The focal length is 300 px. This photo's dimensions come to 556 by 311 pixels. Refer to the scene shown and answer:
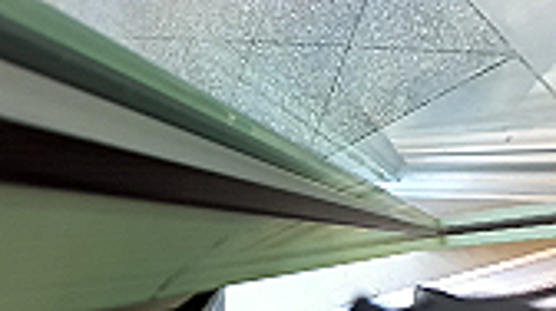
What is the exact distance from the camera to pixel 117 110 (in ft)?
0.431

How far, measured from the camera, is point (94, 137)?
0.111m

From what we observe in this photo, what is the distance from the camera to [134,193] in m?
0.123

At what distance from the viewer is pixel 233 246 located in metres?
0.175

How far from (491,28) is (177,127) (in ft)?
3.455

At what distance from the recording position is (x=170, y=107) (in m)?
0.156

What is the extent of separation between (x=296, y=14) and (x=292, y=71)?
0.701 ft

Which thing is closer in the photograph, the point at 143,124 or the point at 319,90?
the point at 143,124

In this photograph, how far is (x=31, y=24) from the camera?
110 millimetres

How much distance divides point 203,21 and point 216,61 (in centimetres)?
19.7

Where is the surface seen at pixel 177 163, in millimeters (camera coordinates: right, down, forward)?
(-46, 4, 137)

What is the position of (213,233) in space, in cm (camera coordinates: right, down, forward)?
(-3.4, 4.2, 16.1)

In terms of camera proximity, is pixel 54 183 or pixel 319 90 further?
pixel 319 90

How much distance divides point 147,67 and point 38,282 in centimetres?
10.1

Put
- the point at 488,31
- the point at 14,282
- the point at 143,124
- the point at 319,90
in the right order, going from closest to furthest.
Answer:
the point at 14,282 → the point at 143,124 → the point at 488,31 → the point at 319,90

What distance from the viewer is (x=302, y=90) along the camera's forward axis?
1.207 meters

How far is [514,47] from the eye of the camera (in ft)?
2.805

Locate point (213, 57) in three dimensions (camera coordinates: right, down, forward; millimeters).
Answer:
(-301, -461, 1411)

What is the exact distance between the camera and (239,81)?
1.339 m

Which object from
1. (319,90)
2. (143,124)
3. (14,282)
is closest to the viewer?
(14,282)

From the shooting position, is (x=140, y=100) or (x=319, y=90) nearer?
(x=140, y=100)

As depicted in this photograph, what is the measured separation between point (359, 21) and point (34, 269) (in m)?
1.155

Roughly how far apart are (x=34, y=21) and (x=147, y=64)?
46 mm
